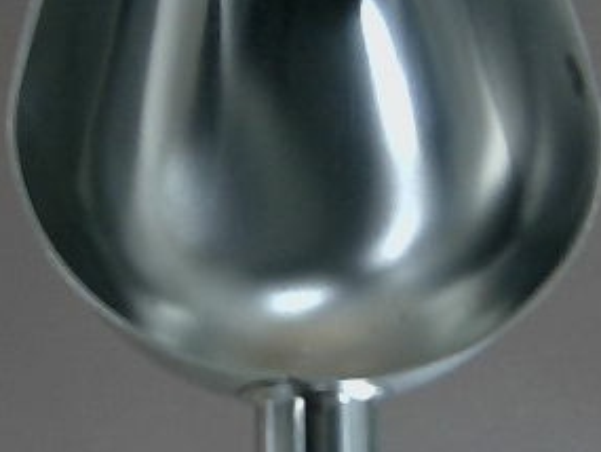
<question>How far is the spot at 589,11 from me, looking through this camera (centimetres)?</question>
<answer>46.0</answer>
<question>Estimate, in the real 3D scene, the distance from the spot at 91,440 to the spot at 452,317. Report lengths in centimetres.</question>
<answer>26.1</answer>
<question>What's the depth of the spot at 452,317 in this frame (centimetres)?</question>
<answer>18.6</answer>
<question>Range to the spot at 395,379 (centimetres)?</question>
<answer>15.0</answer>
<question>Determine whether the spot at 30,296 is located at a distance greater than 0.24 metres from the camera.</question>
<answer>Yes.</answer>
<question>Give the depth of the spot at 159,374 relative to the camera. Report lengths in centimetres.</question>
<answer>41.4</answer>
